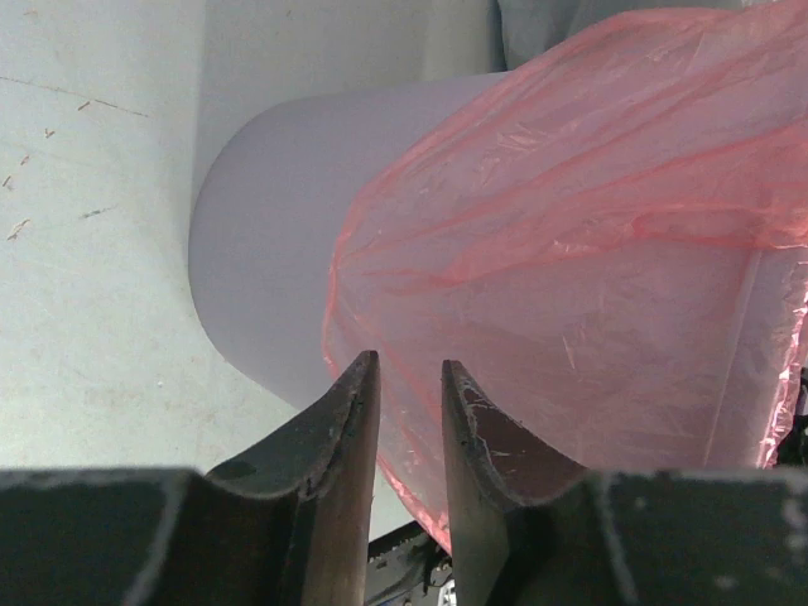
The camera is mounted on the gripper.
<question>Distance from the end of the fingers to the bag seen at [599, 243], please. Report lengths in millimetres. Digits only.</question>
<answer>60</answer>
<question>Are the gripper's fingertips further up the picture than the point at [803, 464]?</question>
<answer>yes</answer>
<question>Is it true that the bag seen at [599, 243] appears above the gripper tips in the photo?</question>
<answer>yes</answer>
